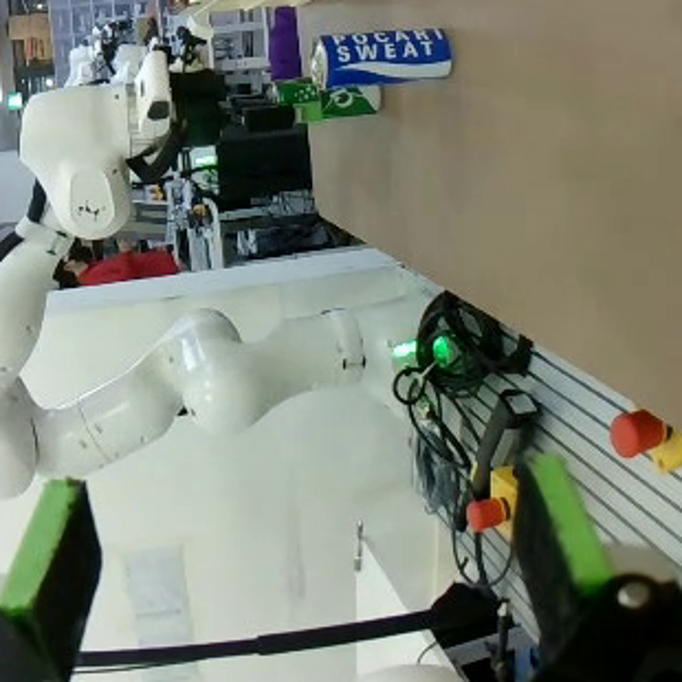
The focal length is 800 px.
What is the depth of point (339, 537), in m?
2.320
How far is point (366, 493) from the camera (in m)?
2.309
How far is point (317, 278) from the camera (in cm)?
222.7
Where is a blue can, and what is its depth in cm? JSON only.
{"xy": [392, 56], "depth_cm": 72.6}
